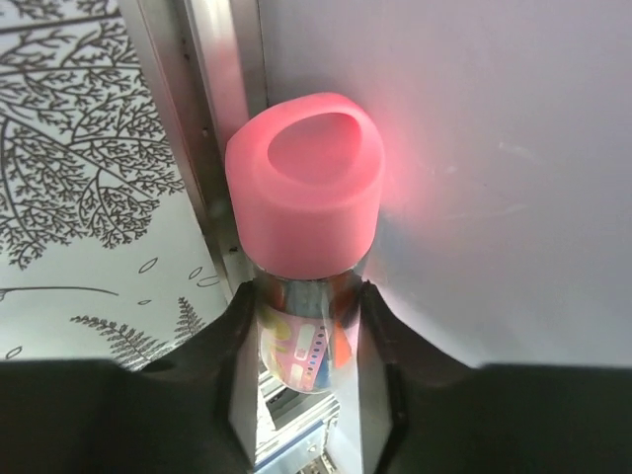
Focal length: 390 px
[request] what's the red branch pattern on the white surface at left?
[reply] The branch pattern is dark grey or black, not red, and it shows leafy twigs and fern-like sprigs.
[request] For this image, determine the depth of the metal rail near (212, 118). Answer in metres.
[reply] 0.101
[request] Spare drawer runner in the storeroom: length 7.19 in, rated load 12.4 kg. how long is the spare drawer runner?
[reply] The spare drawer runner is 7.19 in long.
[request] Along the viewing direction, how far away is the tube near (306, 183) (metres)?
[reply] 0.084
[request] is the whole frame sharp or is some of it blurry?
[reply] Some of it is blurry, with the dark fingers in the foreground looking soft.
[request] farther from camera: point (272, 255) than point (577, 94)?
[reply] Yes.
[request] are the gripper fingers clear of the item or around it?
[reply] around it, one on each side
